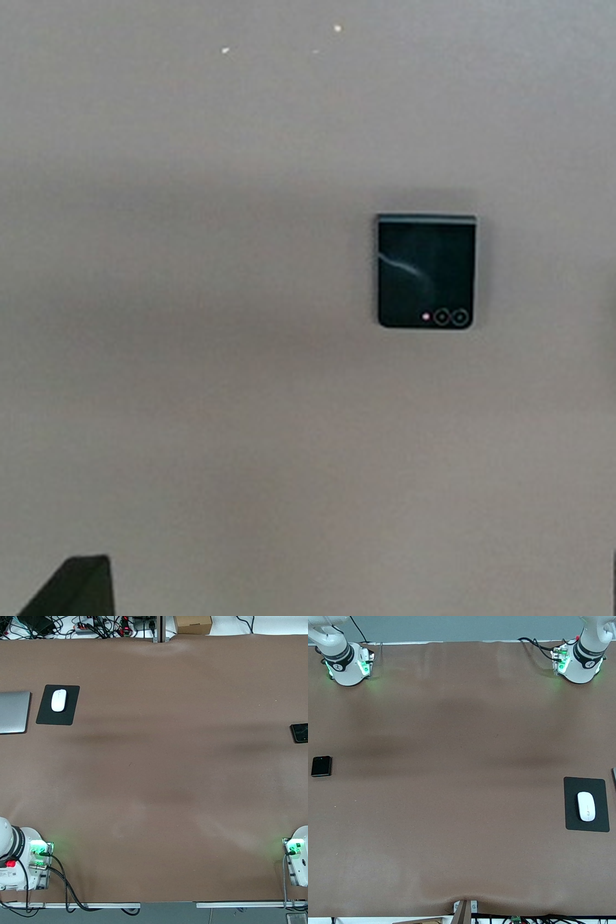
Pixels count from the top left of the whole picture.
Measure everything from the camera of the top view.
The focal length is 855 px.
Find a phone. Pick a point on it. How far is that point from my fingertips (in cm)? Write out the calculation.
Where the fingertips would meet: at (364, 568), depth ≈ 16.4 cm
Phone: at (425, 271), depth ≈ 62.2 cm
Ahead = object depth - fingertip depth = 62.2 - 16.4 = 45.8 cm
Right of the fingertips ≈ 1.4 cm
Down from the fingertips ≈ -5.0 cm
Total distance = √(ahead² + right² + down²) = √(45.8² + 1.4² + (-5.0)²) = 46.1 cm
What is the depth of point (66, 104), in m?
0.613
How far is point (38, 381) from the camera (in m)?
0.657
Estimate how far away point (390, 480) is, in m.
0.667
